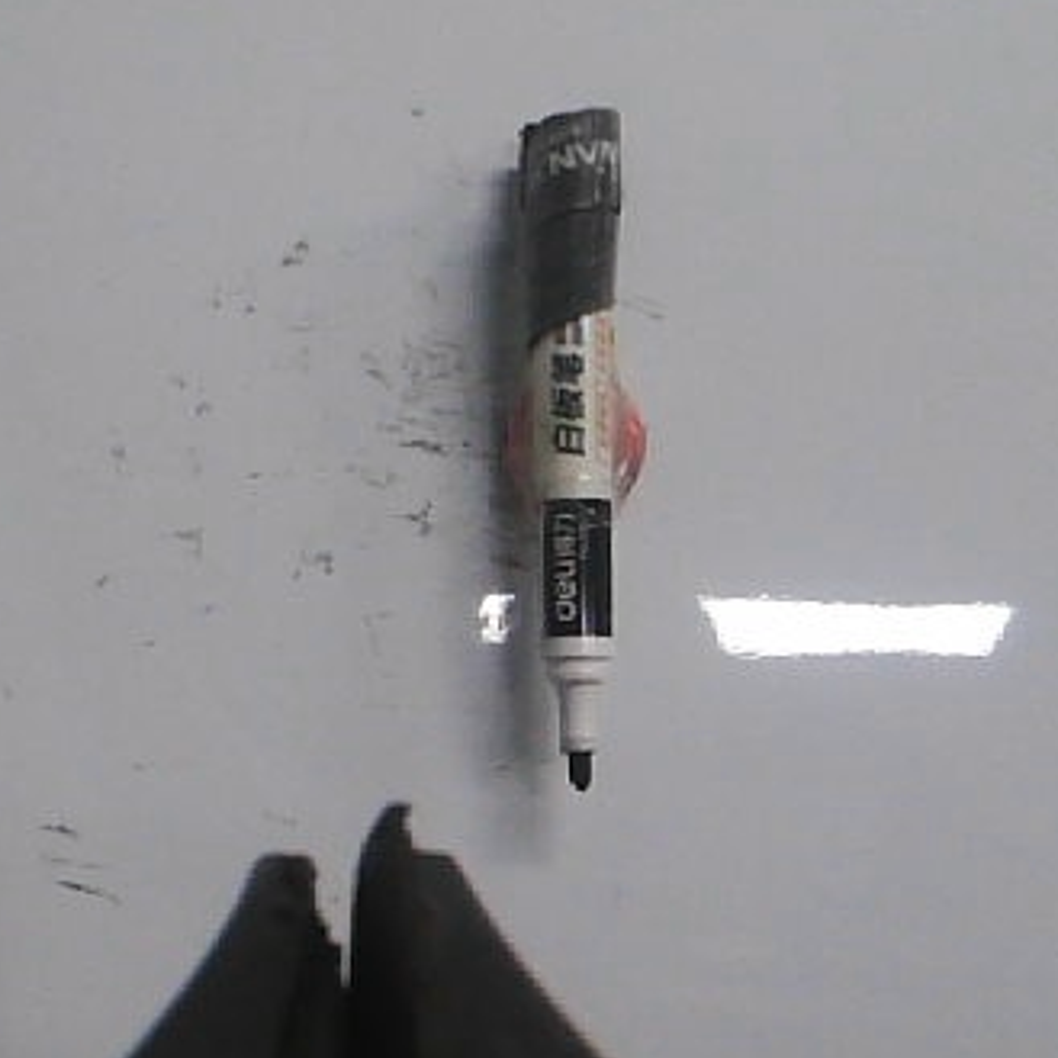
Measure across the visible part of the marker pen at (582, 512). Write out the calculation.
True size ~ 13.9 cm
Edges: (577, 114), (586, 786)
Size in the image = sqrt((586 - 577)**2 + (786 - 114)**2) = 672 px
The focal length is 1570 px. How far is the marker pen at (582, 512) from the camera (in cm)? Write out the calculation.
Distance = focal length * true size / size in the image = 1570 * 13.9 / 672 = 32.5 cm
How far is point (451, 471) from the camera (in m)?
0.348
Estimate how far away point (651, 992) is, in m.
0.338
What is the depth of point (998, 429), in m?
0.345
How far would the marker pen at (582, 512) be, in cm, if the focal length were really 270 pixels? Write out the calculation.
Distance = focal length * true size / size in the image = 270 * 13.9 / 672 = 5.6 cm
